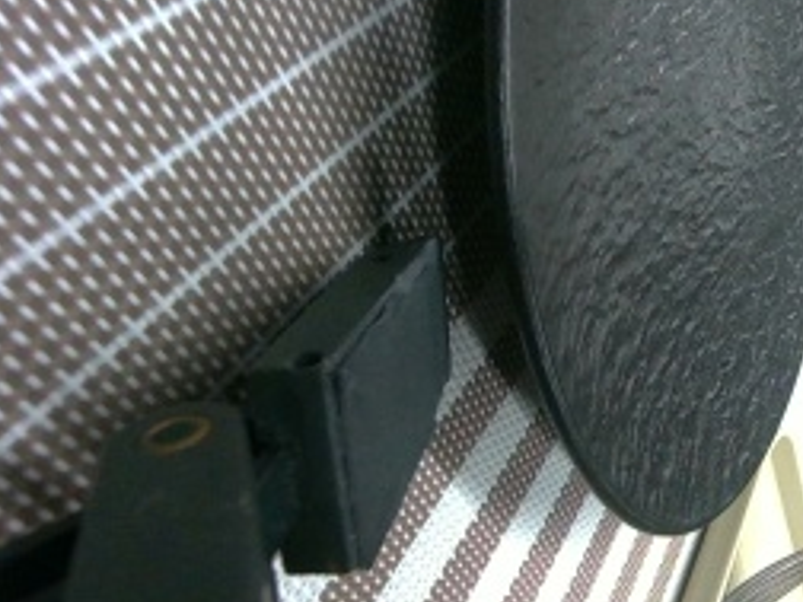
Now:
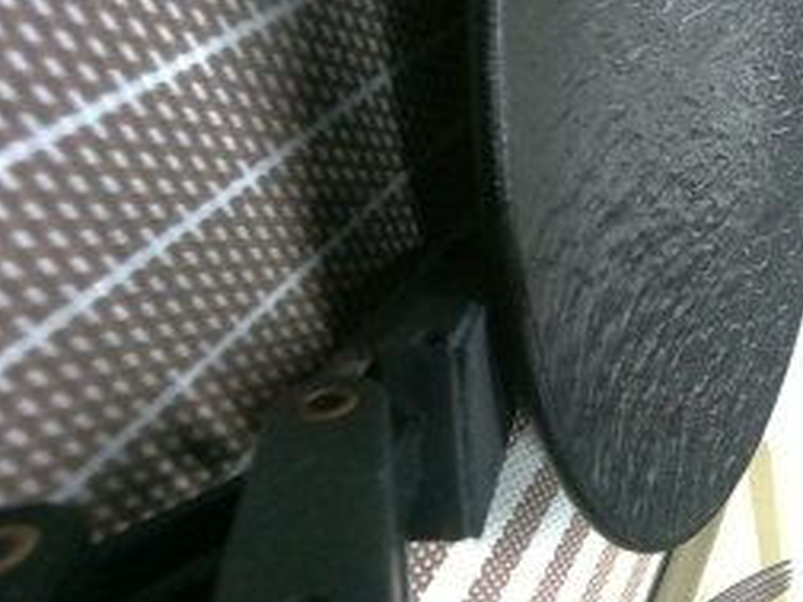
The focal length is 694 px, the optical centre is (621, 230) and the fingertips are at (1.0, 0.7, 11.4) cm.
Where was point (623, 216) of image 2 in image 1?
[630, 255]
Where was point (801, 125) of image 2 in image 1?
[800, 147]
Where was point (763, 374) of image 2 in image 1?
[774, 377]
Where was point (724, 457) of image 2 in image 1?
[739, 453]
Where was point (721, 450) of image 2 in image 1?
[735, 447]
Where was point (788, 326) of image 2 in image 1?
[798, 332]
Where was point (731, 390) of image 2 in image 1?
[743, 393]
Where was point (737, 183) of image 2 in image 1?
[740, 208]
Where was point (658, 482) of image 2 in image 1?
[673, 477]
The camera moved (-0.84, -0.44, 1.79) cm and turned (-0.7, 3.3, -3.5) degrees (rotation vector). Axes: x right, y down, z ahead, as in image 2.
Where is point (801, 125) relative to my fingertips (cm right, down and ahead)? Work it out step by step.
In image 1: (800, 147)
Lens distortion: small
Without the rotation = (800, 147) rotated by (0.7, -3.3, 3.5) degrees = (763, 149)
Shift in x = 763 - 801 = -38 px
Pixels from centre = 763 - 621 = 142 px
Depth = (focal length * move right - pixels from centre * move ahead) / shift = (694 * (-0.84) - 142 * 1.79) / (-38) = (-582.96 - 254.18) / (-38) = -837.14 / (-38) = 22.0 cm
Right of the camera = (x - centre x) * depth / focal length = (801 - 621) * 22.0 / 694 = 5.7 cm
Down from the camera = (y - centre y) * depth / focal length = (125 - 230) * 22.0 / 694 = -3.3 cm
From the fingertips = (right, down, depth) - fingertips = (5.7, -3.3, 22.0) - (1.0, 0.7, 11.4) = (4.7, -4.0, 10.6) cm
Between the fingers? no
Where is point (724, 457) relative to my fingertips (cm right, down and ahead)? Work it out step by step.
In image 1: (739, 453)
Lens distortion: small
Without the rotation = (739, 453) rotated by (0.7, -3.3, 3.5) degrees = (685, 448)
Shift in x = 685 - 724 = -39 px
Pixels from centre = 685 - 621 = 64 px
Depth = (focal length * move right - pixels from centre * move ahead) / shift = (694 * (-0.84) - 64 * 1.79) / (-39) = (-582.96 - 114.56) / (-39) = -697.52 / (-39) = 17.9 cm
Right of the camera = (x - centre x) * depth / focal length = (724 - 621) * 17.9 / 694 = 2.7 cm
Down from the camera = (y - centre y) * depth / focal length = (457 - 230) * 17.9 / 694 = 5.9 cm
From the fingertips = (right, down, depth) - fingertips = (2.7, 5.9, 17.9) - (1.0, 0.7, 11.4) = (1.7, 5.2, 6.5) cm
Between the fingers? no
